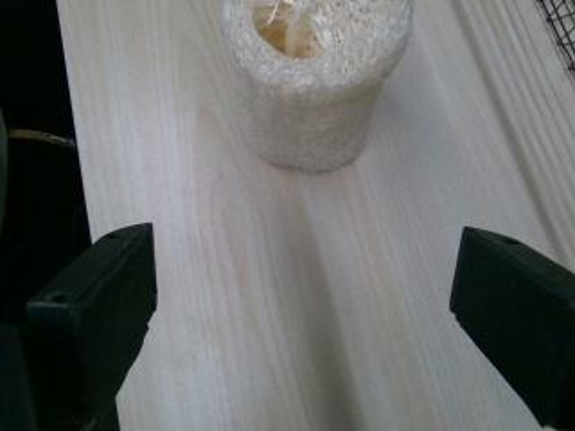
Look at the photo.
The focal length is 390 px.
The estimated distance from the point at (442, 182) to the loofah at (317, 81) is 3.8 inches.
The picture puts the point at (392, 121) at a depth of 7.7 inches.
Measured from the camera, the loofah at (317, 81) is 4.7 inches away.
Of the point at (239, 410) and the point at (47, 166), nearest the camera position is the point at (239, 410).
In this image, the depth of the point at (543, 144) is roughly 7.4 inches.
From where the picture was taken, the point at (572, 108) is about 7.5 inches away.
